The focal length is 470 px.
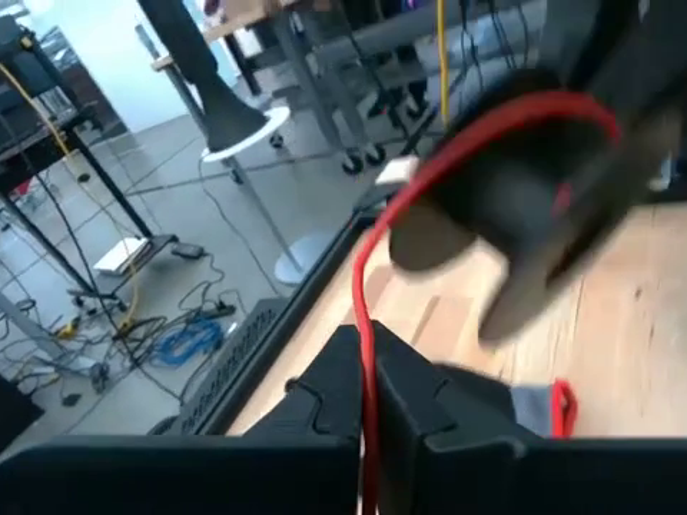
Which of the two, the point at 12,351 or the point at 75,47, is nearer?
the point at 12,351

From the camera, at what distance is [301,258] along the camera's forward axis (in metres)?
2.14

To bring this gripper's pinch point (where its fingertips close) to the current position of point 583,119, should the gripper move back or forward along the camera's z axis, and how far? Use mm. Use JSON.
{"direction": "forward", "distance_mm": 20}

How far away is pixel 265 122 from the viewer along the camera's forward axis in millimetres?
1807

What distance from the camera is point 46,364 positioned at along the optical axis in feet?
7.57

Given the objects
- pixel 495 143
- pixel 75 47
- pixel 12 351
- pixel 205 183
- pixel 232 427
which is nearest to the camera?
pixel 495 143

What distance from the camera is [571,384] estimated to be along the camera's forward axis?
0.33m

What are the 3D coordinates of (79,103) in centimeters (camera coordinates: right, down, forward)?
(-133.6, -77.8, 227.3)

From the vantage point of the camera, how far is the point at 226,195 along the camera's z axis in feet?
11.11

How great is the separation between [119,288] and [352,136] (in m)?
1.63

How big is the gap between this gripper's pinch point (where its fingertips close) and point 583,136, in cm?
8.3

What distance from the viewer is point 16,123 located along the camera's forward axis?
213.9 centimetres

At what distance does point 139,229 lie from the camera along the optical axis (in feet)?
9.27

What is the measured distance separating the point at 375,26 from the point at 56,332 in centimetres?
242.8

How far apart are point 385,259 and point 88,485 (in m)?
0.52

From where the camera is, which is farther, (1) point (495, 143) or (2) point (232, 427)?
(2) point (232, 427)

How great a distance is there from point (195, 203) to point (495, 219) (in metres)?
3.56

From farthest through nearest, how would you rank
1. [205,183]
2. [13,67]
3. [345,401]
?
[205,183]
[13,67]
[345,401]

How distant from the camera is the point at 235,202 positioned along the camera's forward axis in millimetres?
3184

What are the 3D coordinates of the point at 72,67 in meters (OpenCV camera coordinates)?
(-2.753, -1.925, 4.555)

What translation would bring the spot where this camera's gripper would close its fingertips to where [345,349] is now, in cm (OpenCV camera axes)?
(-0.4, -0.3, -2.4)

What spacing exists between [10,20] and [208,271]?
4.891 feet

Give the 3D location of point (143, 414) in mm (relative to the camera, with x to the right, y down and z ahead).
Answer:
(-782, 613, 1765)

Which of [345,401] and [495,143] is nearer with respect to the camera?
[345,401]

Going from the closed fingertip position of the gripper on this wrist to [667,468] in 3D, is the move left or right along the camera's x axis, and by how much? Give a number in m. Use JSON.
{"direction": "right", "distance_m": 0.020}

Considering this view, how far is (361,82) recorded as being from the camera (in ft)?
8.41

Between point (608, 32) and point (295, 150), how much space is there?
3450 millimetres
